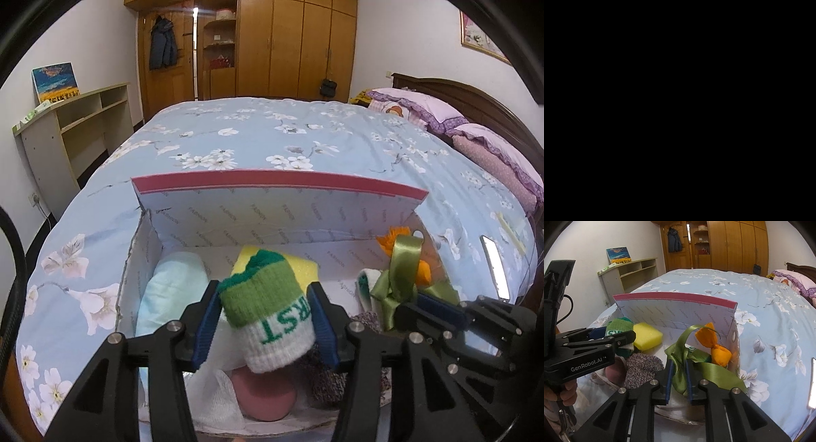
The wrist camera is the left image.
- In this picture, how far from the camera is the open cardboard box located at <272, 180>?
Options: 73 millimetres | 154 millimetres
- 154 millimetres
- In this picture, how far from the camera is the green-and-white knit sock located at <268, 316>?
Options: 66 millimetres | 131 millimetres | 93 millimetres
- 93 millimetres
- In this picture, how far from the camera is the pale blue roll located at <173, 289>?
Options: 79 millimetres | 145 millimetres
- 145 millimetres
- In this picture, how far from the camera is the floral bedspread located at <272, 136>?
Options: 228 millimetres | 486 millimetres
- 486 millimetres
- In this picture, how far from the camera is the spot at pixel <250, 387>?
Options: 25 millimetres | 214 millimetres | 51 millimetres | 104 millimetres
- 104 millimetres
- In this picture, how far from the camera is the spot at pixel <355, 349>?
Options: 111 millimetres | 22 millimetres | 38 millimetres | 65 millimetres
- 65 millimetres
